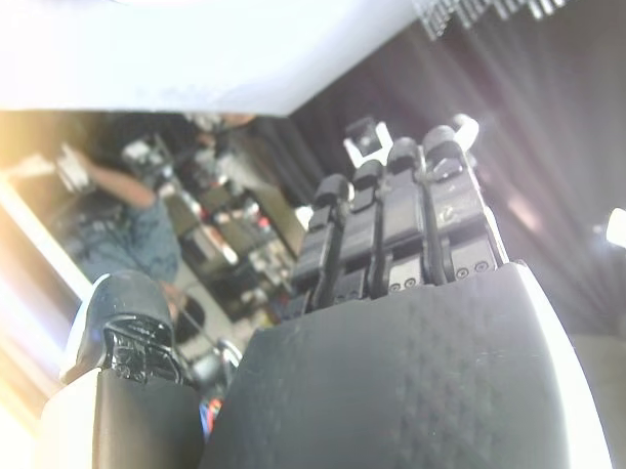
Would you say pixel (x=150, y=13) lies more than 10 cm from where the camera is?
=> yes
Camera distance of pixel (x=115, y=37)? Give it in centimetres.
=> 26.9 cm
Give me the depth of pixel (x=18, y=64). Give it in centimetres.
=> 23.5 cm
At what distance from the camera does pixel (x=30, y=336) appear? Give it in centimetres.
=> 40.6 cm
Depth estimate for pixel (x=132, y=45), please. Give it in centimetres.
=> 29.0 cm
